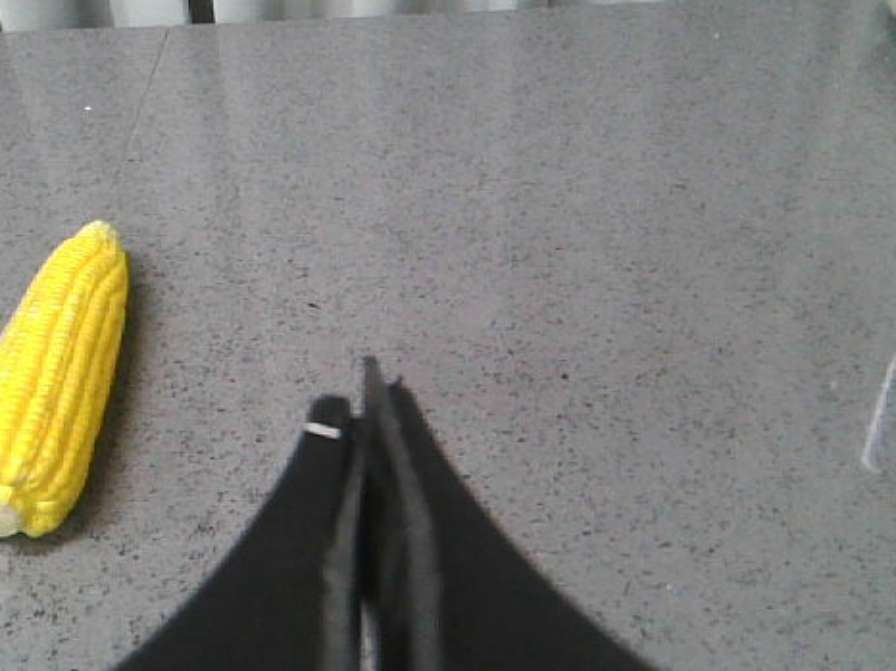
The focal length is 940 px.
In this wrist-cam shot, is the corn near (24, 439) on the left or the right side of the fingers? left
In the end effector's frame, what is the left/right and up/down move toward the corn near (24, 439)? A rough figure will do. 5 inches to the left; 5 inches down
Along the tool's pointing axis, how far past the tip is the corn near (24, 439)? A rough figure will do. 8 inches
